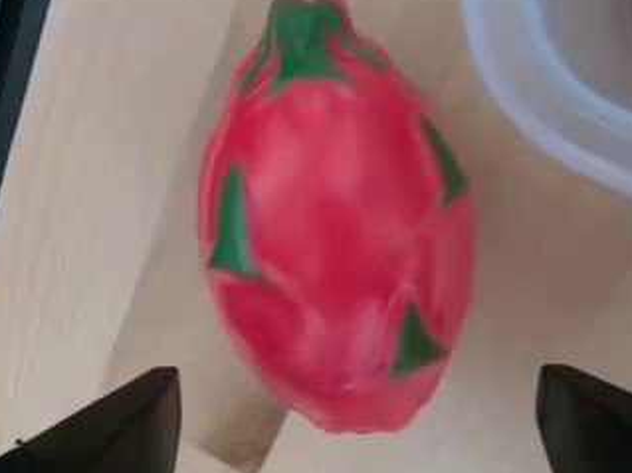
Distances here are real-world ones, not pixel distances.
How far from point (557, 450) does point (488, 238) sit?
46 millimetres

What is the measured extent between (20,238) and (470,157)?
11.3 cm

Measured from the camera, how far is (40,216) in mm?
160

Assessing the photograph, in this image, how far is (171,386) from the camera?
98 millimetres

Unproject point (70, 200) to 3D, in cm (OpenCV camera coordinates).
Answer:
(-6.1, -0.9, 15.7)

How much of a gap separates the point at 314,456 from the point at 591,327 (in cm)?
6.8

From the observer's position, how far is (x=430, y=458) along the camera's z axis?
0.459 feet

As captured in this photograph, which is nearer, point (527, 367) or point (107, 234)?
point (527, 367)

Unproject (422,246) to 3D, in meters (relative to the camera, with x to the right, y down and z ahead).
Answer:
(0.016, 0.002, 0.096)

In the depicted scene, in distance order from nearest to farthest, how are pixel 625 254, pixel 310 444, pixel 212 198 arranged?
pixel 212 198 < pixel 625 254 < pixel 310 444

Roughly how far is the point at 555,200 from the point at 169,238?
3.34 inches

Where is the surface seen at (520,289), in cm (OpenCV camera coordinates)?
(4.1, 1.1, 13.0)

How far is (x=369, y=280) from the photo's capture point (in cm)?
9.2

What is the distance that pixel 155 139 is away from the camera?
14.8 cm

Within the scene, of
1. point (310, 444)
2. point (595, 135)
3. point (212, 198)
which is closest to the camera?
point (595, 135)

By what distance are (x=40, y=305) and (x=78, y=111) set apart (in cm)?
5.1

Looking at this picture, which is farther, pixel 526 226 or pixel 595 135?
pixel 526 226

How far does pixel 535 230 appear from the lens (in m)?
0.128

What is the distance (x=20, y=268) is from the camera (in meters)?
0.165

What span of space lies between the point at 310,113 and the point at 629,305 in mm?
76

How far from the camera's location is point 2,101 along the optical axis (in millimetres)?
159

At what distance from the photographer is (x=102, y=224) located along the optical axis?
15.6 centimetres

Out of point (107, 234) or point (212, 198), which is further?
point (107, 234)
